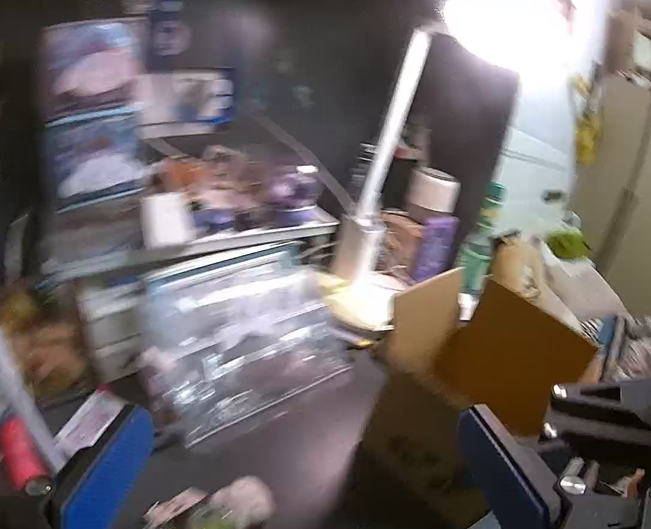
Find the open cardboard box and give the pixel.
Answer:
[428, 374]

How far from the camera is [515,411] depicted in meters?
0.36

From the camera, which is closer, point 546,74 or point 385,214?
point 385,214

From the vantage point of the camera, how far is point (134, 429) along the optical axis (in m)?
0.09

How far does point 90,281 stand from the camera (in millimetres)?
317

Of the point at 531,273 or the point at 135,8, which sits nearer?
the point at 135,8

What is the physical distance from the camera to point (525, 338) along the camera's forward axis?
345 millimetres

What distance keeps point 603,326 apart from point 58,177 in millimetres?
1851

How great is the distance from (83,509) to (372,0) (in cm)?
75.2

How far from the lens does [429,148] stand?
0.73 metres

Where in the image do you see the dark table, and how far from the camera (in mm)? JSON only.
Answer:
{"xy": [308, 459], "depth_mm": 337}

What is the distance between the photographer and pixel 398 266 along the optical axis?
69.7cm

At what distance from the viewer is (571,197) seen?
7.440 ft

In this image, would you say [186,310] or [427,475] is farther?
[186,310]

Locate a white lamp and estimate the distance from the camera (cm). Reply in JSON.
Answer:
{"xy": [385, 146], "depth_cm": 50.7}

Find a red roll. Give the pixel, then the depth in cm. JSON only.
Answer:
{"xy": [20, 453], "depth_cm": 22.1}

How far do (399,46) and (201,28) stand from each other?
40.4 centimetres

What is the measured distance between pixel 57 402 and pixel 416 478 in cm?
39.8

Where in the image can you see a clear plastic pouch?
(248, 344)

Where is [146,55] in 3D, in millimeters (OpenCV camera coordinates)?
(-224, -277, 378)

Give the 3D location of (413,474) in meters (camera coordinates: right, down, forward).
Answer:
(0.090, 0.203, 0.311)

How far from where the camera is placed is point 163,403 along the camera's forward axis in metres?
0.33
